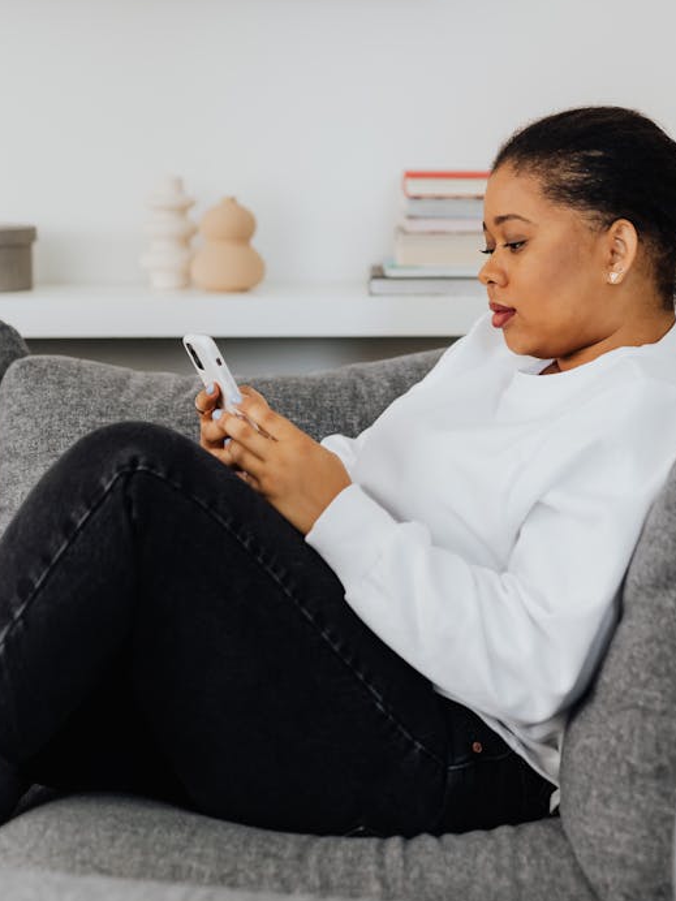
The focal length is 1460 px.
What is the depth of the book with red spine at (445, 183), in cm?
258.4
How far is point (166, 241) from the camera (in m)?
2.641
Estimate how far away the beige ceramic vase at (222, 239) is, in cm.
258.4
